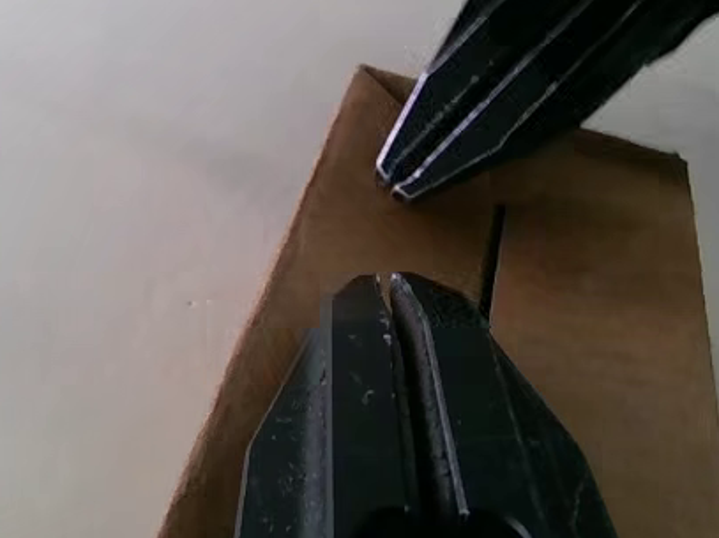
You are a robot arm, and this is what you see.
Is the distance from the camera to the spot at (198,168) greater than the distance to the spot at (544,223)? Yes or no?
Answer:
Yes.
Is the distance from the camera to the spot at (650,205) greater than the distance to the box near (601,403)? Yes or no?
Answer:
Yes.
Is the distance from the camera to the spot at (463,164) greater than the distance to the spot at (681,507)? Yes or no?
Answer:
Yes.
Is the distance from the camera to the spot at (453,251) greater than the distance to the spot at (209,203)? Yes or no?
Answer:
No.
